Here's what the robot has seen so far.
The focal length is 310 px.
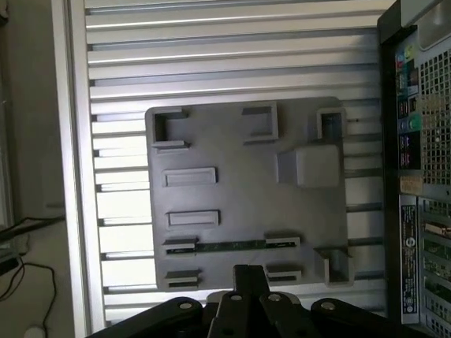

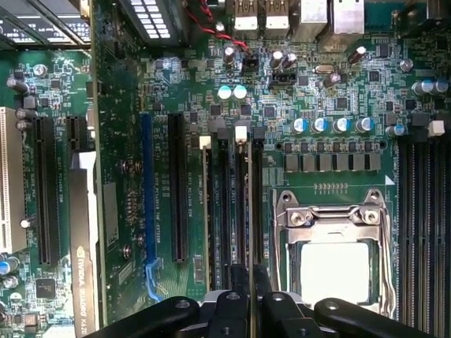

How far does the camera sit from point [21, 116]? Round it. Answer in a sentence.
Looking through the camera, point [21, 116] is about 0.18m away.
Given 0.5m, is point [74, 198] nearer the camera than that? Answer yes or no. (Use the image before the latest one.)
Yes
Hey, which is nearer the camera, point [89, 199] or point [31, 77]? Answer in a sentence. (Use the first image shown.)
Out of point [89, 199] and point [31, 77], closest to the camera is point [89, 199].
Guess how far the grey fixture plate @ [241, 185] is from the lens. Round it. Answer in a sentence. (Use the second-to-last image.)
The grey fixture plate @ [241, 185] sits 0.34m from the camera.
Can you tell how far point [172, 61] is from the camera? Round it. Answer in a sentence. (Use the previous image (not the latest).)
The z-distance from the camera to point [172, 61] is 0.36m.
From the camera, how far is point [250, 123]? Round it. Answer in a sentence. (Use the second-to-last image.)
Along the camera's viewing axis, point [250, 123] is 0.34m out.
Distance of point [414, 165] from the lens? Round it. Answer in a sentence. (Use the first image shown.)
Measured from the camera, point [414, 165] is 0.30m away.
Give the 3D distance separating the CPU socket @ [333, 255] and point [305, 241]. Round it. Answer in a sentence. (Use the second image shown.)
The CPU socket @ [333, 255] and point [305, 241] sit about 0.02m from each other.
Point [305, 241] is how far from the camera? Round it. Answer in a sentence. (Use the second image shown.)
Seen from the camera, point [305, 241] lies at a depth of 0.19m.
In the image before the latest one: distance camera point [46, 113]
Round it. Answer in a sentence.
Point [46, 113] has a depth from the camera of 1.21m.
